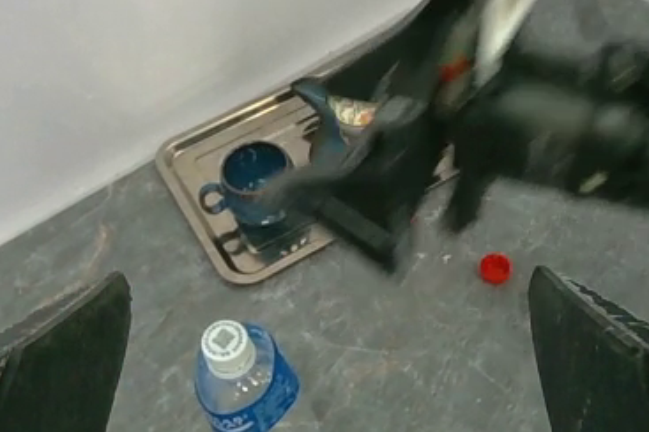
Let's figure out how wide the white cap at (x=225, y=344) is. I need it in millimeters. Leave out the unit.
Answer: 30
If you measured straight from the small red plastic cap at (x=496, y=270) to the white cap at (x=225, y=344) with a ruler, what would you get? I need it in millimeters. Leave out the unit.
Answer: 338
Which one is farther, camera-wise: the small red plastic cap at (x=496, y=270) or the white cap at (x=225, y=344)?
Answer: small red plastic cap
